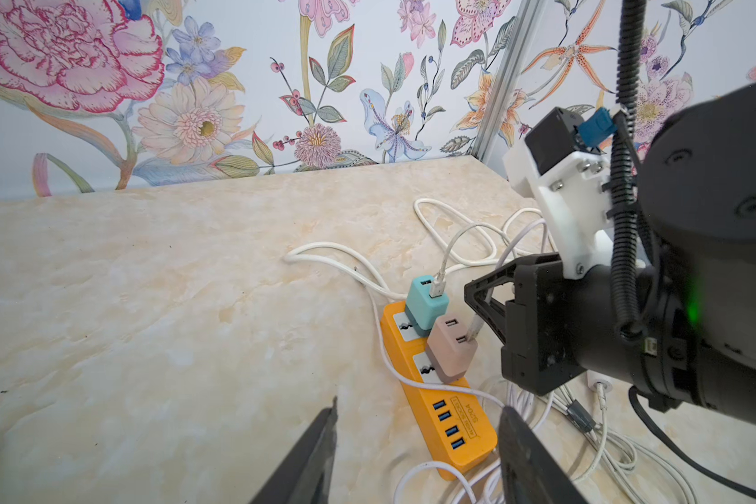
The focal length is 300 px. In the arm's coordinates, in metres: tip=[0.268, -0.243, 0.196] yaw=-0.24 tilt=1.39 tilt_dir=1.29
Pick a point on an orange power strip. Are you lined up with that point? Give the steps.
Orange power strip: pixel (442, 414)
Going straight down, the gripper lands: below the image
Error right in the image ≈ 0.054 m
Error up in the image ≈ 0.078 m
Image right, in the arm's axes = (cos(yaw), sin(yaw)) = (cos(-0.24), sin(-0.24)) = (0.971, -0.238)
Image up, in the arm's axes = (-sin(yaw), cos(yaw)) = (0.238, 0.971)
Move = error right * image right + error up * image up = 0.054 * (0.971, -0.238) + 0.078 * (0.238, 0.971) = (0.071, 0.063) m
New position = tip + move = (0.268, -0.243) + (0.071, 0.063) = (0.339, -0.180) m
Distance to move = sqrt(0.071^2 + 0.063^2) = 0.095 m
Lined up (within 0.02 m)? 0.095 >= 0.02, so no
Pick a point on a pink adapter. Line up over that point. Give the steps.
Pink adapter: pixel (452, 353)
Going straight down, the gripper lands: below the image
Error right in the image ≈ 0.056 m
Error up in the image ≈ 0.113 m
Image right, in the arm's axes = (cos(yaw), sin(yaw)) = (cos(-0.24), sin(-0.24)) = (0.971, -0.238)
Image up, in the arm's axes = (-sin(yaw), cos(yaw)) = (0.238, 0.971)
Move = error right * image right + error up * image up = 0.056 * (0.971, -0.238) + 0.113 * (0.238, 0.971) = (0.081, 0.096) m
New position = tip + move = (0.268, -0.243) + (0.081, 0.096) = (0.349, -0.147) m
Distance to move = sqrt(0.081^2 + 0.096^2) = 0.126 m
Lined up before moving (within 0.02 m)? 0.126 >= 0.02, so no
